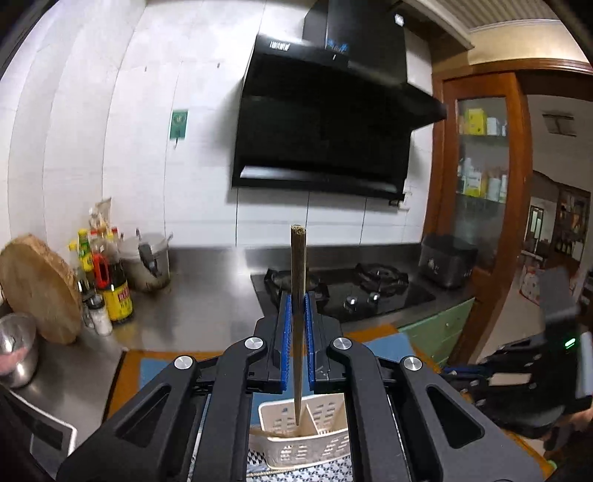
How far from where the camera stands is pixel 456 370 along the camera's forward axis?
0.169 m

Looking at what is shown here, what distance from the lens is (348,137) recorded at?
0.953 metres

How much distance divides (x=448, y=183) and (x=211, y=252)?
1424 mm

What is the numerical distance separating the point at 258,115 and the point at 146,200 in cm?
59.7

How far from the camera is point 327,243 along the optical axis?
45.94 inches

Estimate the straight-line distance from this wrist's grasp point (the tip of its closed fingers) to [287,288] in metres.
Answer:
0.705

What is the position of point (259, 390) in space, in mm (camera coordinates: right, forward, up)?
(-13, 61, -48)

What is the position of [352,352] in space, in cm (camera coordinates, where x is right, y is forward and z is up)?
(1.8, 6.9, -3.8)

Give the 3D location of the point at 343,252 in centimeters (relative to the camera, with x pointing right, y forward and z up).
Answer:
(23.2, 118.2, -6.6)

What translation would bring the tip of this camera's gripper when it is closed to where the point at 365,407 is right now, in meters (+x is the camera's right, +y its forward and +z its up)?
(0.017, -0.086, -0.008)

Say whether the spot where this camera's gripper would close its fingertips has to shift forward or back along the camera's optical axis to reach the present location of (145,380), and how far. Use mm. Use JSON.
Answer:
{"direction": "forward", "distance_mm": 203}

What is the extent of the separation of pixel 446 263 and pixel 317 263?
66.4 cm

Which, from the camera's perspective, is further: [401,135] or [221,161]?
[401,135]

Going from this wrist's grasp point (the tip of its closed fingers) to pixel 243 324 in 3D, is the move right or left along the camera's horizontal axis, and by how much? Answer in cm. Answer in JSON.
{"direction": "left", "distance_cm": 17.1}

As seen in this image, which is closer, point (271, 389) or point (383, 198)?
point (271, 389)

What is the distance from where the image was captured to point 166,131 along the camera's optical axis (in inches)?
30.40

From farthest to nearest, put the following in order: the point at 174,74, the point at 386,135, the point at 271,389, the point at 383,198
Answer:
the point at 383,198 > the point at 386,135 > the point at 174,74 > the point at 271,389

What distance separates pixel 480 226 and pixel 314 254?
3.299ft

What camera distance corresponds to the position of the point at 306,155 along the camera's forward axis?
92.2cm

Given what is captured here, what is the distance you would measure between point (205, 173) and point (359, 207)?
0.783 m

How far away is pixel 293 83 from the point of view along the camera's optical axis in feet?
2.331

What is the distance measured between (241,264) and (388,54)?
1143mm

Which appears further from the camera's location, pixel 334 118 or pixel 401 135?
pixel 401 135

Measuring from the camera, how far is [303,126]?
0.877m

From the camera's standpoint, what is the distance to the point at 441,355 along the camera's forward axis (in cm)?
100.3

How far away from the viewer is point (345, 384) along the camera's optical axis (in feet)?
0.203

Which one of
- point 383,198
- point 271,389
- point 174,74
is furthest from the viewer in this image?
point 383,198
